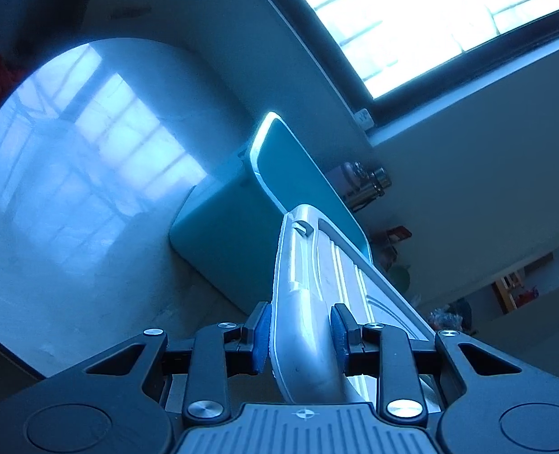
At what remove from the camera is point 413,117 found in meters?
0.92

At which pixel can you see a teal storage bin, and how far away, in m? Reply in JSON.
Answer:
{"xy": [225, 230], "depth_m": 0.416}

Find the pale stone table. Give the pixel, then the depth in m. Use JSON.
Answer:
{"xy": [67, 198], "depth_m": 0.328}

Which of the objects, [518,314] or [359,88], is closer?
[359,88]

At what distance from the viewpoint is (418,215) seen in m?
1.06

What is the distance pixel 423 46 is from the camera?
910mm

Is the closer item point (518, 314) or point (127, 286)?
point (127, 286)

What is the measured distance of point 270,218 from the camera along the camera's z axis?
1.290 ft

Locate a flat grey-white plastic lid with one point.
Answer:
(311, 293)

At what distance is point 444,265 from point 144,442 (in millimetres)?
1302

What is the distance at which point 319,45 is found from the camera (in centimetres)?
93.2

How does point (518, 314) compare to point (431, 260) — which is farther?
point (518, 314)

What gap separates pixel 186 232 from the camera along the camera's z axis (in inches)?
16.97

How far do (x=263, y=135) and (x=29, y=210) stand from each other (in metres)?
0.30

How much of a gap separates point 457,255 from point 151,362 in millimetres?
1274

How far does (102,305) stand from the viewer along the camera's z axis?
0.31 meters

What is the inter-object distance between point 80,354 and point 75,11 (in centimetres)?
94.9

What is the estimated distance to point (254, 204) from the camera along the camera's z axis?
0.39 meters

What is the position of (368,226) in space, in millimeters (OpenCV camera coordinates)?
(298, -3, 1102)

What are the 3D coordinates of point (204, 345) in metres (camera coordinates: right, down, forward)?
(-0.022, 0.034, 0.090)
